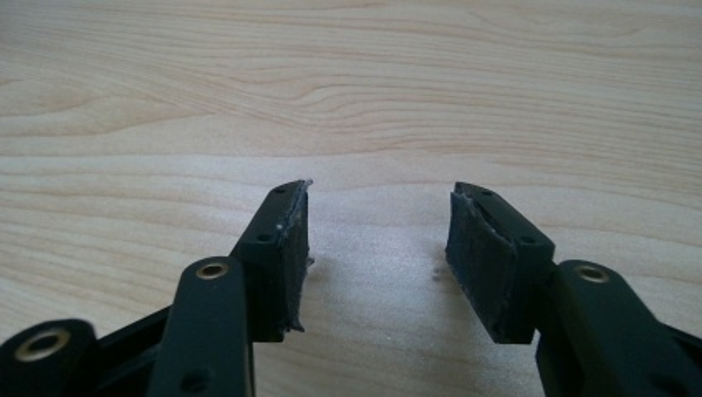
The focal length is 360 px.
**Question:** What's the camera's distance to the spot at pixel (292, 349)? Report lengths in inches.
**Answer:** 4.0 in or so.

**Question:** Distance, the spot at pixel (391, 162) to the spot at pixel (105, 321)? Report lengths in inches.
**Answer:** That's roughly 4.2 in.

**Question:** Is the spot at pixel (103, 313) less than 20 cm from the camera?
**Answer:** yes

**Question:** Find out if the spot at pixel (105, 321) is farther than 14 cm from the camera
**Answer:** no

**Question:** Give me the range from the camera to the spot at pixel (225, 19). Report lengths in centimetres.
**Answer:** Roughly 19.3 cm from the viewpoint.

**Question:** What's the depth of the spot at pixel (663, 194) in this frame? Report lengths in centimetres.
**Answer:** Roughly 12.0 cm.

